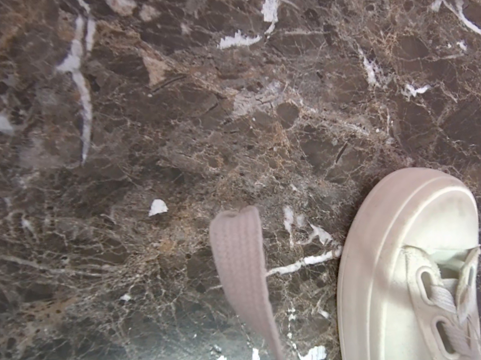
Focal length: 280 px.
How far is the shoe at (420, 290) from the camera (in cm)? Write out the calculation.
Physical size: about 9.4 cm
Opposite edges: (337, 296), (475, 287)
Size in the image = sqrt((475 - 337)^2 + (296 - 287)^2) = 138 px
Distance = focal length * physical size / size in the image = 280 * 9.4 / 138 = 19.1 cm
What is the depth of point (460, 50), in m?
0.255
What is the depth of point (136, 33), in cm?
16.0
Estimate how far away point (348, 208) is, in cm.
21.7
